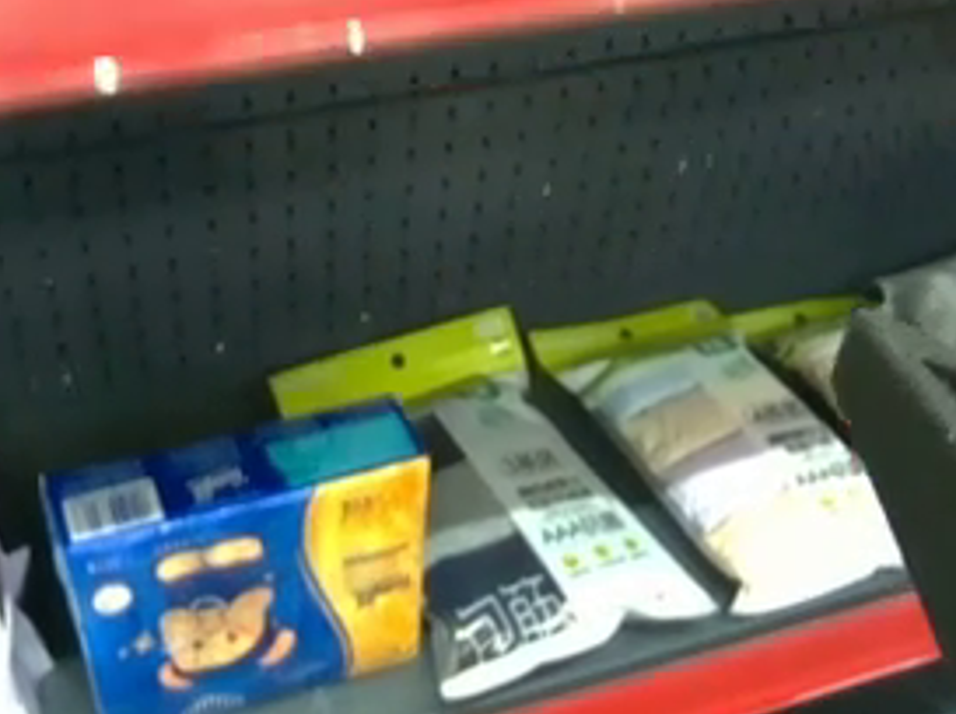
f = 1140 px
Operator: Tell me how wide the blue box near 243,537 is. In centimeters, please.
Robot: 15.9
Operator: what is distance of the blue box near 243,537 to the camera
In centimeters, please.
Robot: 47.9
